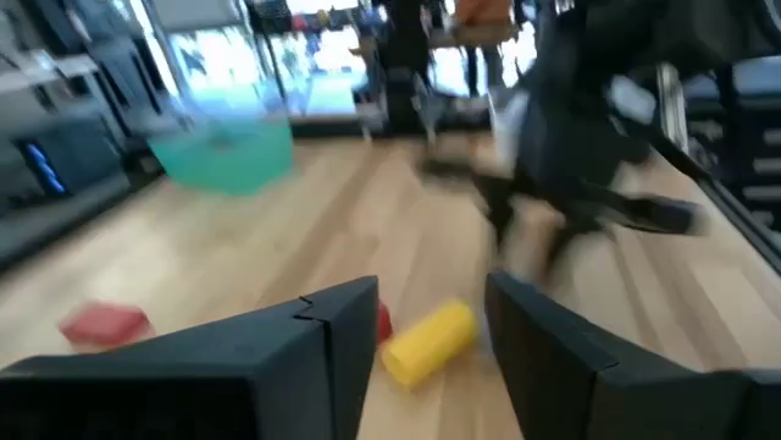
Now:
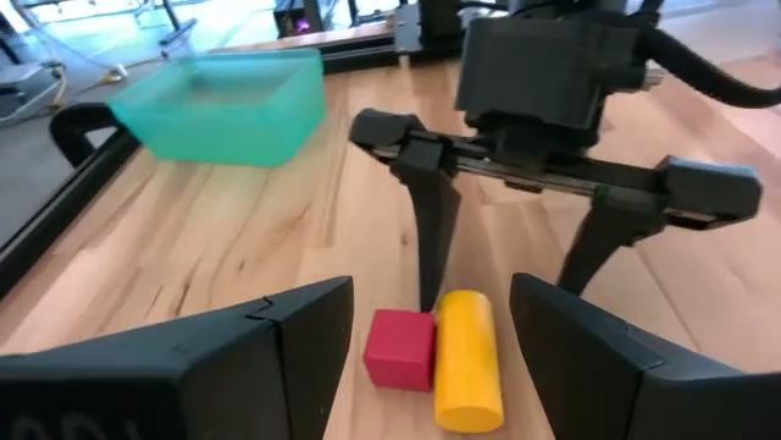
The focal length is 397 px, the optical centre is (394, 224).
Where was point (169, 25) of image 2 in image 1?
[277, 94]
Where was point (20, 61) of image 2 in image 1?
[160, 112]
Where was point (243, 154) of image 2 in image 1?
[219, 185]
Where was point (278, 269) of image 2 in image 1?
[195, 254]
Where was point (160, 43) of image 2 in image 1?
[267, 108]
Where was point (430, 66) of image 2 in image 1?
[385, 142]
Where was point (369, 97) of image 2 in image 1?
[328, 159]
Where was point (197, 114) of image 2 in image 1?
[193, 155]
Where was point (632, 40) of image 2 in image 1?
moved
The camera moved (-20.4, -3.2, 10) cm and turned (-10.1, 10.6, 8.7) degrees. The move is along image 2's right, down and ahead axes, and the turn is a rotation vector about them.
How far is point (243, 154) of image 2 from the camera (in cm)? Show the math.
In image 1: (219, 185)
Lens distortion: small
Corrected for the turn = (219, 185) rotated by (10.1, -10.6, -8.7) degrees = (105, 141)
Parallax in x = 105 - 243 = -138 px
Pixels from centre = 105 - 394 = -289 px
Depth = (focal length * move right - pixels from centre * move ahead) / parallax = (397 * (-20.4) - (-289) * 10) / (-138) = (-8098.8 - (-2890)) / (-138) = -5208.8 / (-138) = 37.7 cm
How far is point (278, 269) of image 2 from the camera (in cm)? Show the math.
In image 1: (195, 254)
Lens distortion: small
Corrected for the turn = (195, 254) rotated by (10.1, -10.6, -8.7) degrees = (96, 223)
Parallax in x = 96 - 278 = -182 px
Pixels from centre = 96 - 394 = -298 px
Depth = (focal length * move right - pixels from centre * move ahead) / parallax = (397 * (-20.4) - (-298) * 10) / (-182) = (-8098.8 - (-2980)) / (-182) = -5118.8 / (-182) = 28.1 cm
